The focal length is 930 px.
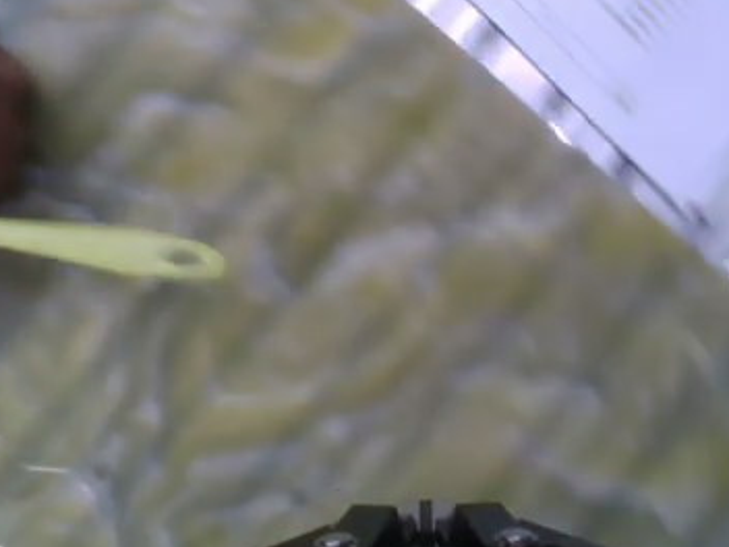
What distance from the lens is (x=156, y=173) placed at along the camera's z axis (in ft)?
1.320

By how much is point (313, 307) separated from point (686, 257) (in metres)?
0.159

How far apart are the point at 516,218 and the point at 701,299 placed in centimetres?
8.5

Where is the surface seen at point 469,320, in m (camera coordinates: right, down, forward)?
(0.044, 0.020, 0.393)

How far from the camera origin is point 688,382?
15.22 inches

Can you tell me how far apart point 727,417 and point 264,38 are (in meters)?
0.253

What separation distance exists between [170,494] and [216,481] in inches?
0.76

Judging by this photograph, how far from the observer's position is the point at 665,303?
15.26 inches

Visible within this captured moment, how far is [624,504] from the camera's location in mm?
388

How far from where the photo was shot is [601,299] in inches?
15.33

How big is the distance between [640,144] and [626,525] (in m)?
0.161

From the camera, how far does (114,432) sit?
402 millimetres

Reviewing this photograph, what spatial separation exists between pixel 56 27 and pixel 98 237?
3.73 inches

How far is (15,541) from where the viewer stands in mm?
405

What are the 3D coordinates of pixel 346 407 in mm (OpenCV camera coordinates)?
(-7, 56, 396)

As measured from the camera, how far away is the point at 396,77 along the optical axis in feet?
1.299

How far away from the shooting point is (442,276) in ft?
1.293

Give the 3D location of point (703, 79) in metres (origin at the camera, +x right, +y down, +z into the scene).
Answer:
(0.144, -0.082, 0.387)
